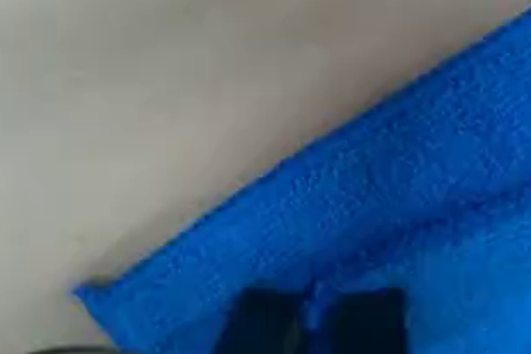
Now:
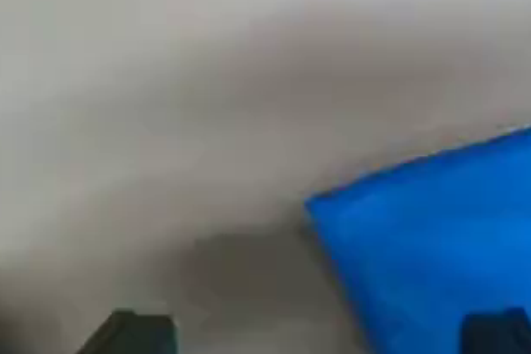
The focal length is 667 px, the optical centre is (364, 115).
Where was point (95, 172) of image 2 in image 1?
out of view
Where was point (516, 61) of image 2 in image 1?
[179, 103]
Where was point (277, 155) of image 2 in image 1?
out of view
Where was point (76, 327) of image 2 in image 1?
out of view
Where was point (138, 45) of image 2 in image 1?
out of view
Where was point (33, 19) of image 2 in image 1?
out of view
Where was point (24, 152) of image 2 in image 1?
out of view
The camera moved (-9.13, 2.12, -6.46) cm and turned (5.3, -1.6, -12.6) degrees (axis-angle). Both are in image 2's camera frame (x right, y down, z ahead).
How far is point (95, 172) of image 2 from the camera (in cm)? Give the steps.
Match in image 1: out of view, so can't triangulate
Depth by eye ≈ 23.6 cm
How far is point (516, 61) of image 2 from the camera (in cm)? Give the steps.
Match in image 1: (179, 103)
Lens distortion: small
Without the rotation = (179, 103) rotated by (-5.3, 1.6, 12.6) degrees = (199, 126)
Disparity in x = 199 − 516 = -317 px
Pixels from centre = 199 − 364 = -165 px
Depth = (focal length × move right − pixels from centre × move ahead) / disparity = (667 × (-9.13) − (-165) × (-6.46)) / (-317) = (-6089.71 − 1065.9) / (-317) = -7155.61 / (-317) = 22.6 cm
